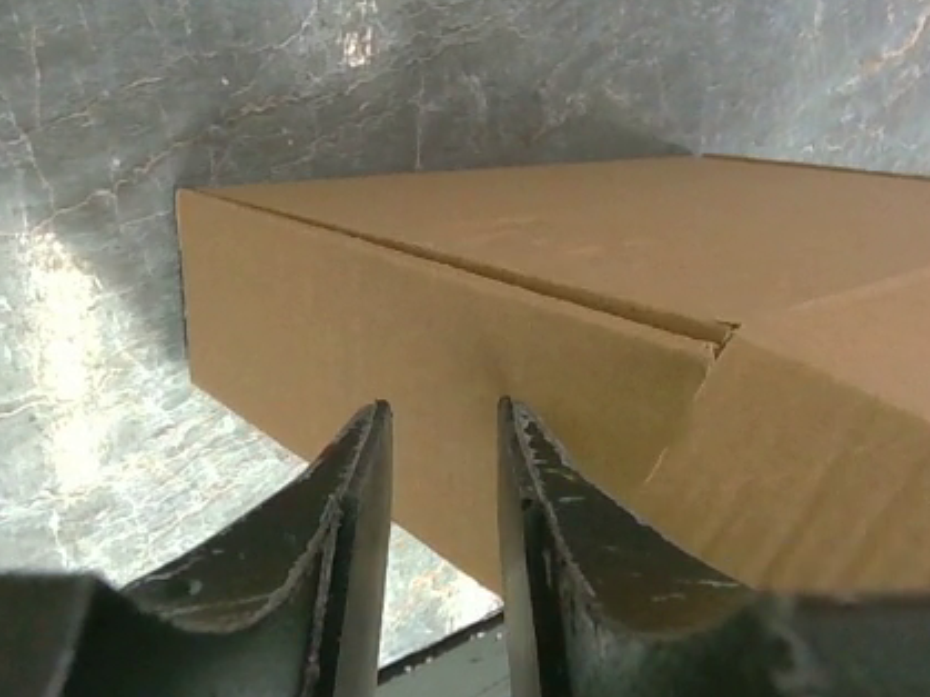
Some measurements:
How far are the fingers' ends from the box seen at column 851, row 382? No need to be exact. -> about 7 centimetres
